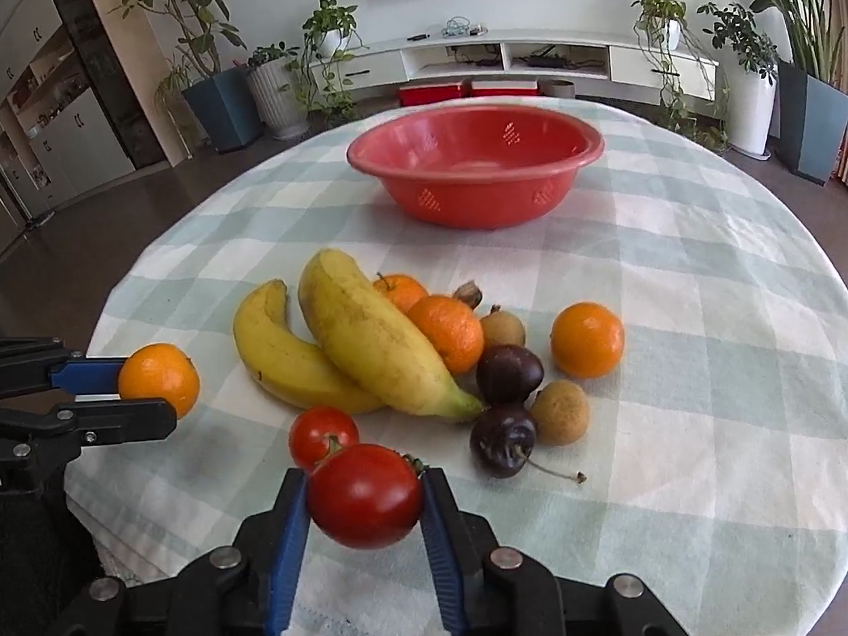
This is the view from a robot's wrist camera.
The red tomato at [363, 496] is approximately 3.0 centimeters in width.
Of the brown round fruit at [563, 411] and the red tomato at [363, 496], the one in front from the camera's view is the red tomato.
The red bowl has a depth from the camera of 21.7 centimeters.
